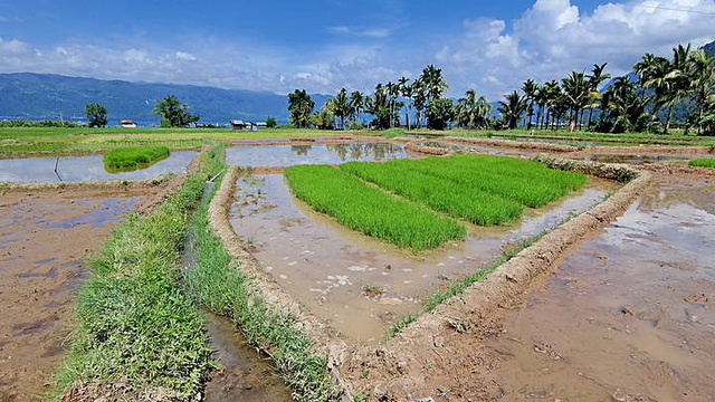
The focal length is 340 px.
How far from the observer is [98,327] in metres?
3.12

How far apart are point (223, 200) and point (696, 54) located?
39257mm

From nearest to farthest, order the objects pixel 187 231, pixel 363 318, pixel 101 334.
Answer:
pixel 101 334 < pixel 363 318 < pixel 187 231

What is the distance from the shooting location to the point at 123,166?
16578mm

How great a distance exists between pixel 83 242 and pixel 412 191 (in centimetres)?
746

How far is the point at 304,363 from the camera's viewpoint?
2.83 m

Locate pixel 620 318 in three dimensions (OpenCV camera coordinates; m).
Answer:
(2.86, 1.28, 3.68)

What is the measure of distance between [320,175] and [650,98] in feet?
120

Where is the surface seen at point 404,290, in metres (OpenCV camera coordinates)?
(0.63, 1.19, 4.48)

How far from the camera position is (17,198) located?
33.0 feet

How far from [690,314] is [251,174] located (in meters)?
13.8

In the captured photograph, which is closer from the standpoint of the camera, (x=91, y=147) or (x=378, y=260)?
(x=378, y=260)

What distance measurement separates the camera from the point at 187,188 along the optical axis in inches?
387

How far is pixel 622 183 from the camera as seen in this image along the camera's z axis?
12.2 m

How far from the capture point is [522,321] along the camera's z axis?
3.69 m

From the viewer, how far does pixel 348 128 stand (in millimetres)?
54594

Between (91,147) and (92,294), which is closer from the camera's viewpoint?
(92,294)

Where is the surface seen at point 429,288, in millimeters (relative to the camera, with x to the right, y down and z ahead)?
(965, 1175, 4535)

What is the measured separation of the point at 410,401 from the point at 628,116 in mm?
42094

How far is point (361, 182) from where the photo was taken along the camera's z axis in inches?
435

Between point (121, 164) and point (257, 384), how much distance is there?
57.5 feet

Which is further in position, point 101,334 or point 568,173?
point 568,173

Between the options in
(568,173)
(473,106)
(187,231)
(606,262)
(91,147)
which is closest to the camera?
(606,262)
